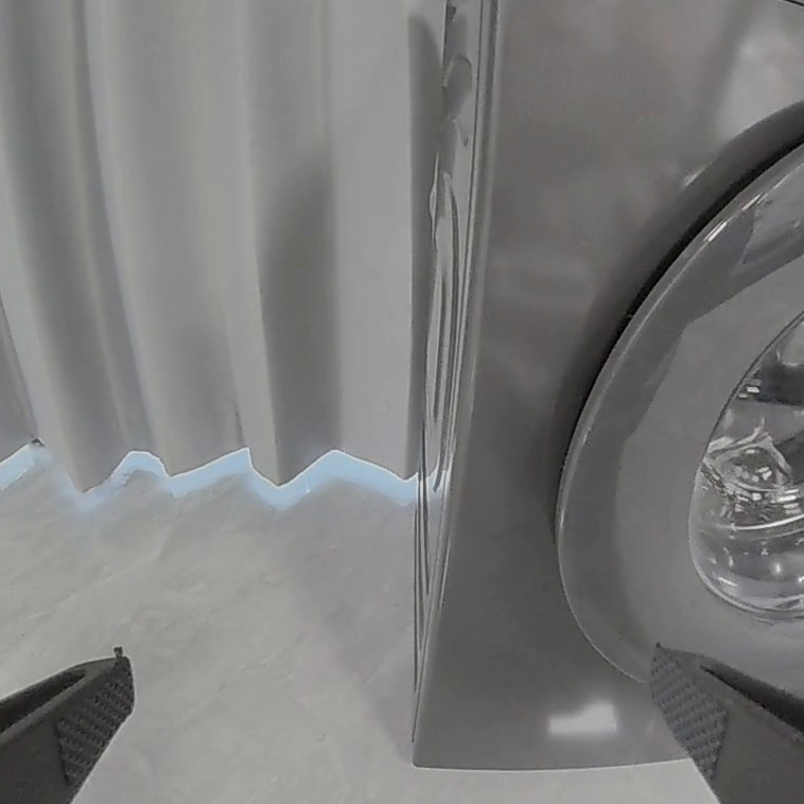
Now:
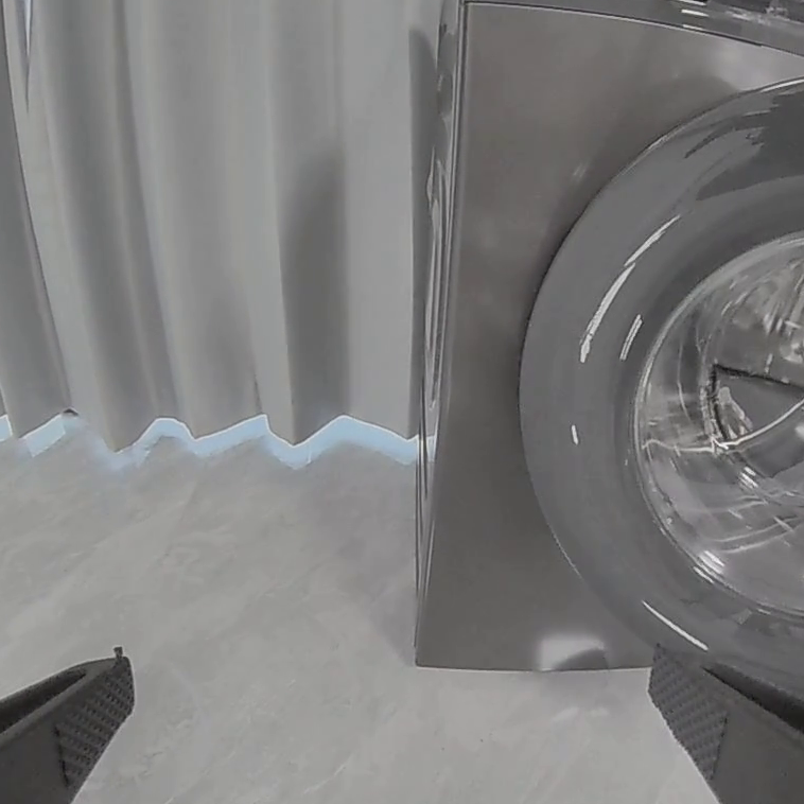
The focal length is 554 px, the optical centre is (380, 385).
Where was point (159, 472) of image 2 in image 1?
[130, 516]
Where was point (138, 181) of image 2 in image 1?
[99, 192]
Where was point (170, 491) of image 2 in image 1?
[141, 540]
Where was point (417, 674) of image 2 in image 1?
[413, 770]
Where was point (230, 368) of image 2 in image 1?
[208, 399]
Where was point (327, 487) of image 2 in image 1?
[315, 537]
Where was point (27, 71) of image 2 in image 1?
out of view
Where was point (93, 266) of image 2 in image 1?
[51, 289]
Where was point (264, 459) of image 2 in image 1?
[247, 500]
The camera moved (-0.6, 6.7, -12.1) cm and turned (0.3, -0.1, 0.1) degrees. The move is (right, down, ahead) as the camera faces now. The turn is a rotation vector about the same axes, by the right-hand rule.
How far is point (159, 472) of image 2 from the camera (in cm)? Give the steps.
In image 1: (130, 516)
Lens distortion: too large to triangulate
Estimated depth ≈ 103.2 cm
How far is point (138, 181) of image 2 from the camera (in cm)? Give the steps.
In image 1: (99, 192)
Lens distortion: too large to triangulate
Estimated depth ≈ 90.5 cm
